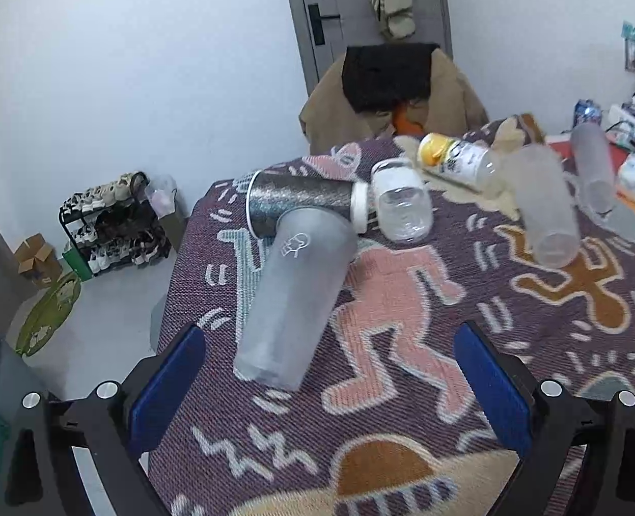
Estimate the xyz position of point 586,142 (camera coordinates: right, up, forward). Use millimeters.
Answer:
(445, 182, 348)

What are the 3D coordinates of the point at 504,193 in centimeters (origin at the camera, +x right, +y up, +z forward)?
(26.8, 8.9, 38.6)

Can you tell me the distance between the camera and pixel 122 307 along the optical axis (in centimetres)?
147.1

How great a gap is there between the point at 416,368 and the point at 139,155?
1.824 m

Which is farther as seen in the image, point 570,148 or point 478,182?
point 570,148

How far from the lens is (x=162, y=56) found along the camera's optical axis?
1.222m

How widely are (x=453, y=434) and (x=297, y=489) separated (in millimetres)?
118

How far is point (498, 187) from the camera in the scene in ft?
1.240

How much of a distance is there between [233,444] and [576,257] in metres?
0.398

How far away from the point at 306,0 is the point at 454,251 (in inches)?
60.77

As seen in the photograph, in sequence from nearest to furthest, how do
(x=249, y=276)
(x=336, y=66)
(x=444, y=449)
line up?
(x=444, y=449) < (x=249, y=276) < (x=336, y=66)

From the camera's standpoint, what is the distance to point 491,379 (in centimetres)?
8.0

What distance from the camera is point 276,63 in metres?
1.386

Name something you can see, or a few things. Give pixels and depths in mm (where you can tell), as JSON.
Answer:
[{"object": "frosted cup", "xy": [296, 293], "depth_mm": 259}, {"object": "glittery tumbler", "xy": [300, 202]}]

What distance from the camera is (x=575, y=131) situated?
0.388 m

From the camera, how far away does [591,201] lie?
0.315m

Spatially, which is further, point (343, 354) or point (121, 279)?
point (121, 279)

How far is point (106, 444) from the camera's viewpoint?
0.049 metres
